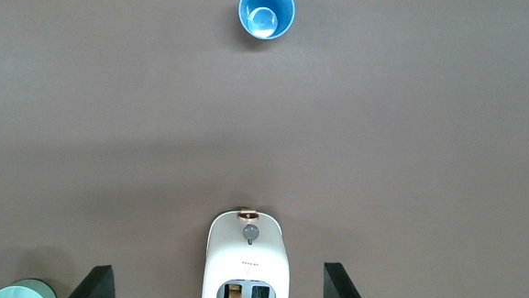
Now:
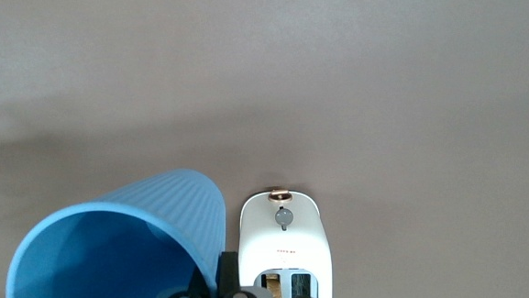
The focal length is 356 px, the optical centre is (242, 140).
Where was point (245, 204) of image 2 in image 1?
[214, 220]
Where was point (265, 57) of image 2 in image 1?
[247, 88]
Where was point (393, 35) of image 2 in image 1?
[359, 83]
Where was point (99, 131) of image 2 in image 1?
[84, 138]
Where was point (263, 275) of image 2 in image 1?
[226, 285]
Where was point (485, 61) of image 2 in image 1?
[433, 114]
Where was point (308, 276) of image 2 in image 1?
[267, 289]
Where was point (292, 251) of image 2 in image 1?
[256, 264]
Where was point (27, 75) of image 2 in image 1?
[22, 78]
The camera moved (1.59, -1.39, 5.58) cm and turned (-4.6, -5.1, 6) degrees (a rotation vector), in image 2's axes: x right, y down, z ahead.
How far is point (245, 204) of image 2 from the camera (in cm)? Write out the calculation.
Same point in image 1: (214, 220)
Lens distortion: small
With the camera's turn undone = (214, 220) rotated by (4.6, 5.1, -6) degrees = (253, 191)
Disparity in y = 191 - 204 = -13 px
Pixels from centre = 191 - 140 = 51 px
Depth = (focal length * move down - pixels from centre * move ahead) / disparity = (356 * (-1.39) - 51 * 5.58) / (-13) = (-494.84 - 284.58) / (-13) = -779.42 / (-13) = 60.0 cm
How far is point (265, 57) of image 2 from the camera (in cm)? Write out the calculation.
Same point in image 1: (247, 88)
Lens distortion: small
With the camera's turn undone = (247, 88) rotated by (4.6, 5.1, -6) degrees = (272, 56)
Disparity in x = 272 - 265 = 7 px, too small to triangulate
Depth by eye ≈ 55.8 cm
